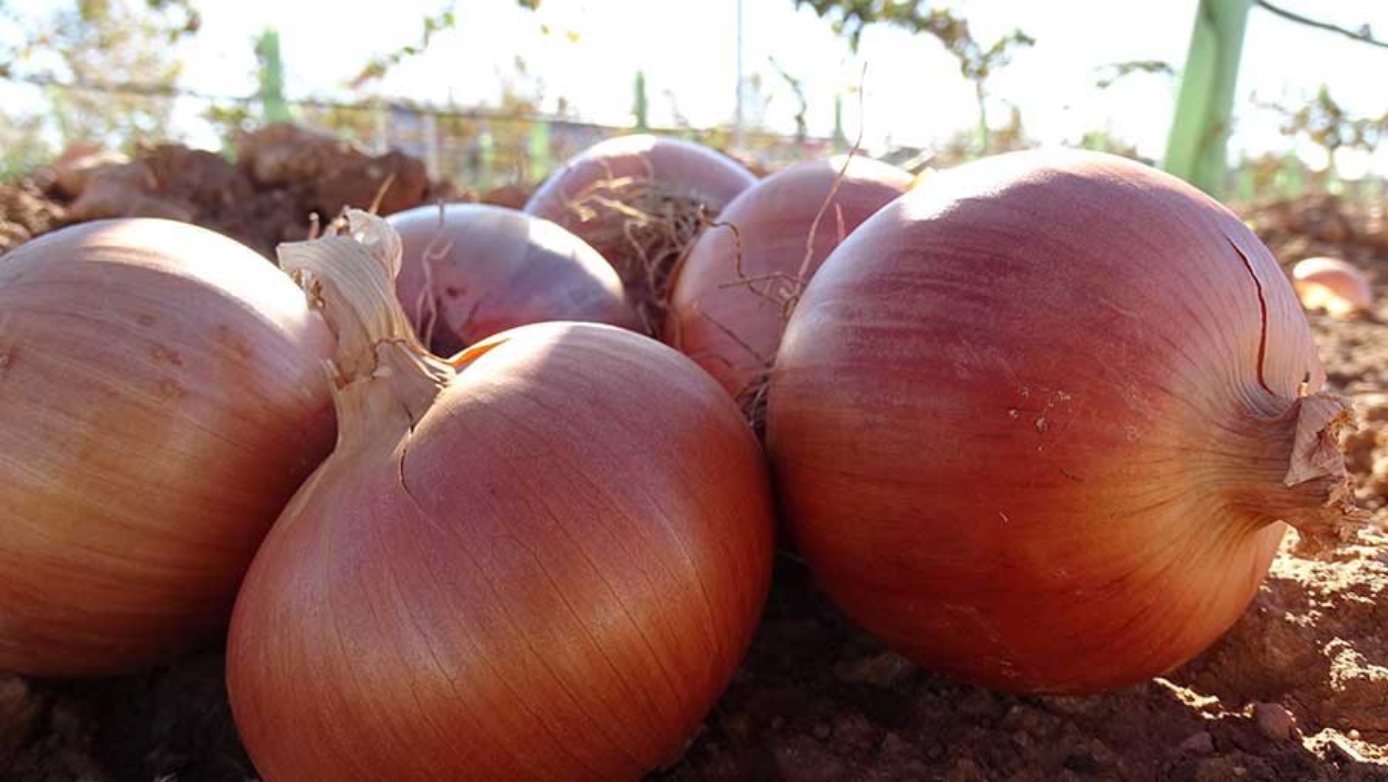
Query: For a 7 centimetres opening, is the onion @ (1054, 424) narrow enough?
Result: No
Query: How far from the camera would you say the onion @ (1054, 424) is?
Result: I'd say 21.0 centimetres.
